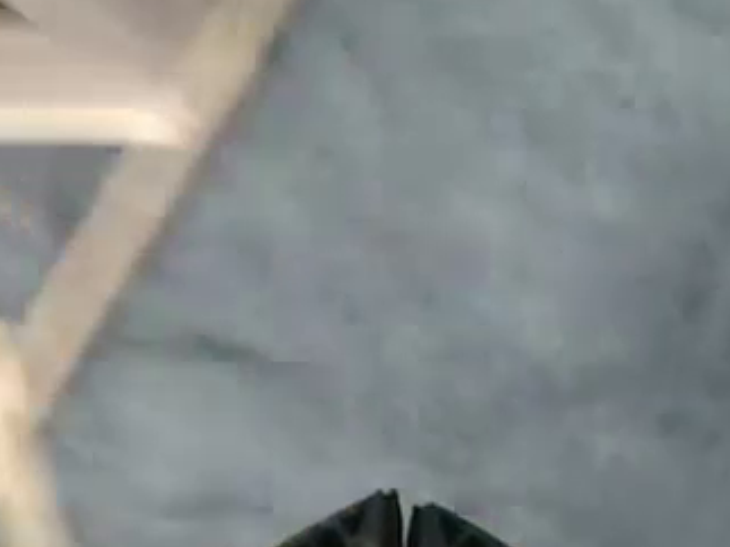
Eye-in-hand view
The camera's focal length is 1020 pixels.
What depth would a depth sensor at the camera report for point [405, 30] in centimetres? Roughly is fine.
24cm
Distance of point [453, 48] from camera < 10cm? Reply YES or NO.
NO
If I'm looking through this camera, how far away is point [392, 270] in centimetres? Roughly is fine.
23cm
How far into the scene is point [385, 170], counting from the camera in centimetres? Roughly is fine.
24cm
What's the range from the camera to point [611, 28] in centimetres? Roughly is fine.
23cm
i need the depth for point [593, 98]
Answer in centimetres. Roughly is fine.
23cm
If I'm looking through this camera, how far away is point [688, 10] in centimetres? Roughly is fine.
23cm
